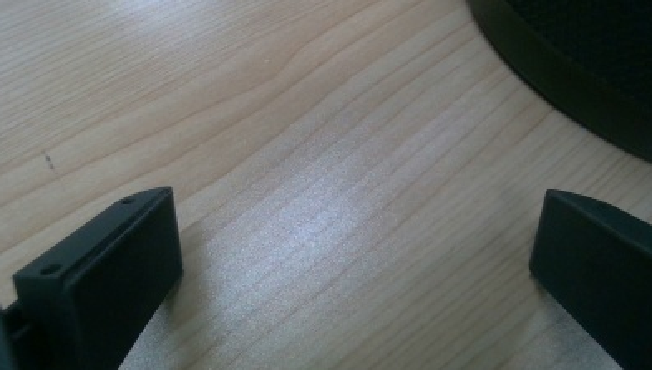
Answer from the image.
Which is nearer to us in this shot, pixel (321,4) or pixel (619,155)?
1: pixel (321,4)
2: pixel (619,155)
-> 2
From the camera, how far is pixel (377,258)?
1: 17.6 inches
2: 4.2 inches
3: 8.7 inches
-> 2
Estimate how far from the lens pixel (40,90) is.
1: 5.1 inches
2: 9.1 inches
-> 1
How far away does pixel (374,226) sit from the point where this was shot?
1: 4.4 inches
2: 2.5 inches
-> 1
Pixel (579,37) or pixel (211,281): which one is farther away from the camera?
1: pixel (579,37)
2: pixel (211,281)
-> 1
